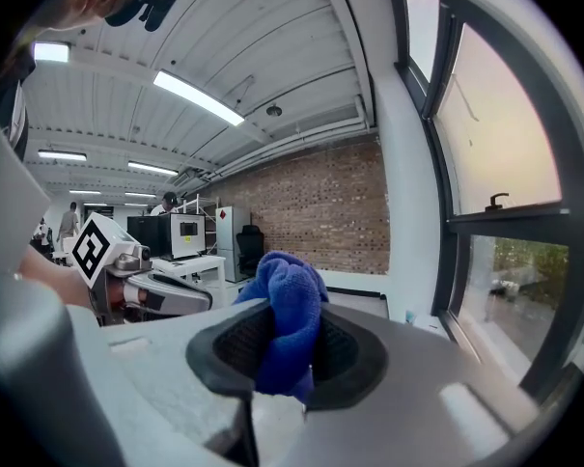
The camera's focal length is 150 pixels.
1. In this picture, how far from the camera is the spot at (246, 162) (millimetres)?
2852 mm
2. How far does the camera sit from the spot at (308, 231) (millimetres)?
2530 mm
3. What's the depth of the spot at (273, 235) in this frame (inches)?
114.5 in
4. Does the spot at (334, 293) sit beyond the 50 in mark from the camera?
yes
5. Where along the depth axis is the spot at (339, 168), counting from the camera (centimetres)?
219.0 cm
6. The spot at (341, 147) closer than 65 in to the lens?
no
